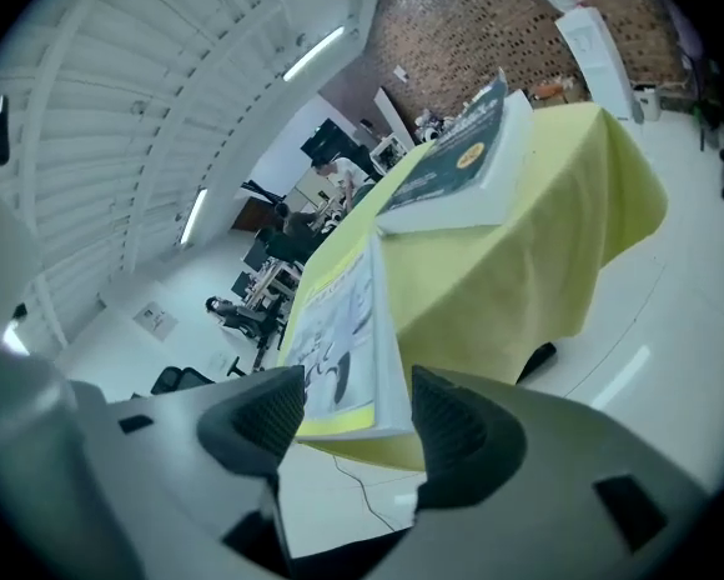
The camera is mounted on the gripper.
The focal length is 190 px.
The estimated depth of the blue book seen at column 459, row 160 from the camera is 16 cm.
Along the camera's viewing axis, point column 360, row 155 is 202 cm out.
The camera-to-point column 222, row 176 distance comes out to 282 cm.
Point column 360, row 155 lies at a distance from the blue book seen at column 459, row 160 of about 241 cm.
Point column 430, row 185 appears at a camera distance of 18 cm.
